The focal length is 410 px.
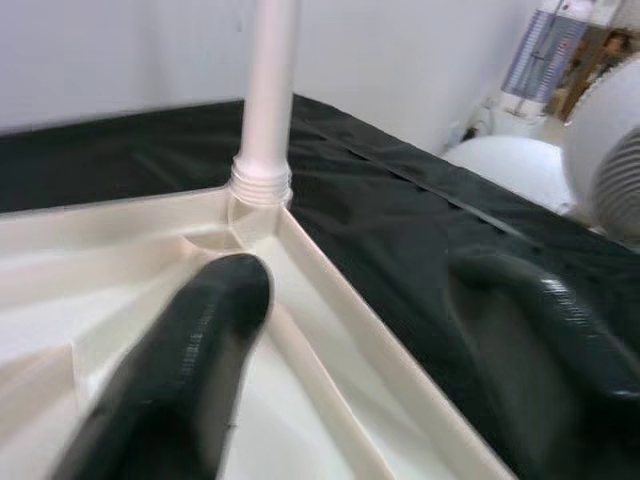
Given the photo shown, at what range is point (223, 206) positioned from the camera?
0.321 meters

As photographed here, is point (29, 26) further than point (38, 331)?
Yes

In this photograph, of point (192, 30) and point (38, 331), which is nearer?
point (38, 331)

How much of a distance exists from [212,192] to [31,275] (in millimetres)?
127

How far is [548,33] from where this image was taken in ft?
3.655

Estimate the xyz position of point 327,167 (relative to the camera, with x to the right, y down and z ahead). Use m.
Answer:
(0.003, -0.077, 0.485)

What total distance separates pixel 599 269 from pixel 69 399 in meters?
0.448

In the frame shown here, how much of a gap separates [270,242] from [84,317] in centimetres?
13.8

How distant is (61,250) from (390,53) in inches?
28.73

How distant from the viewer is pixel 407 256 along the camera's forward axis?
367 millimetres

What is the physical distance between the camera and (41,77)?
15.05 inches

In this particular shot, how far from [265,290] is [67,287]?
0.216m

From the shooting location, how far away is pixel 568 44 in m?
1.095

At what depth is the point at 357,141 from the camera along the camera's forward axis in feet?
1.848

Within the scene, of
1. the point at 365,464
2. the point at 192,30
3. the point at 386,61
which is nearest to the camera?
the point at 365,464

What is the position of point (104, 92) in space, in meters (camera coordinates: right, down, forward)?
(-0.235, -0.148, 0.432)

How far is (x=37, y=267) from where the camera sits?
0.815ft

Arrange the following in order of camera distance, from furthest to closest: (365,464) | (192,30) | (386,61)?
(386,61), (192,30), (365,464)

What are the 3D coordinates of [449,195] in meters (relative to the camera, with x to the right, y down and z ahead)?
(0.145, -0.043, 0.475)

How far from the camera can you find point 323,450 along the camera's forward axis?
203 mm

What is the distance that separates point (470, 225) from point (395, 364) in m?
0.235

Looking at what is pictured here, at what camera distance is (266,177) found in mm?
319

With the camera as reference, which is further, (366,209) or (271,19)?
(366,209)
